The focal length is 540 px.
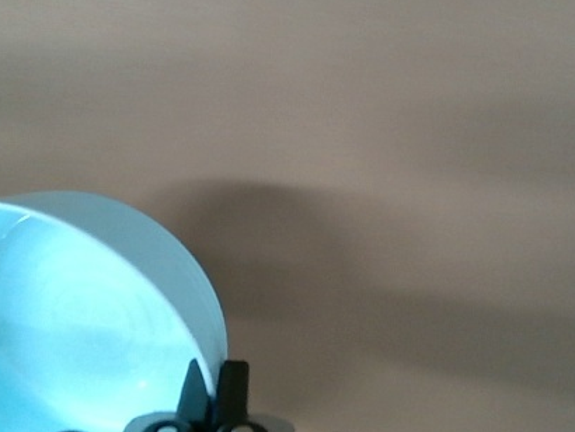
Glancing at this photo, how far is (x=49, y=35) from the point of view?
9.01 inches

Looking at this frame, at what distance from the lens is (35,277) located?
0.594ft

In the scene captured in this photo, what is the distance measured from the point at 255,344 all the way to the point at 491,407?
106 mm

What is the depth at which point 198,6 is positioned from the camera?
21.2 cm

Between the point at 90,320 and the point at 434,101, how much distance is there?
5.83 inches

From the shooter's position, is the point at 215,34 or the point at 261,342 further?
the point at 261,342

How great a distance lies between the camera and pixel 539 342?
228 millimetres

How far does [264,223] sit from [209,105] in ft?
0.18

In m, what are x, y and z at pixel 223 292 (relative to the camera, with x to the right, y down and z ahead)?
(-0.030, 0.035, 0.250)

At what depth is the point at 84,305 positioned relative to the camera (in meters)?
0.18

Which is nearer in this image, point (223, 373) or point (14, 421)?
point (223, 373)

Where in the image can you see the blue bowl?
[16, 335]

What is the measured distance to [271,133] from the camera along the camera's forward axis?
0.22m

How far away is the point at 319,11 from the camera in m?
0.20

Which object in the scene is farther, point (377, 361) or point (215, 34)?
point (377, 361)

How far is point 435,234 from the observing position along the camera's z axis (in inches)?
8.75

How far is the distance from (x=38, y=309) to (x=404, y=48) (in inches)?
6.37

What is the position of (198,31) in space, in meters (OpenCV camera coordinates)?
(-0.036, -0.075, 0.216)
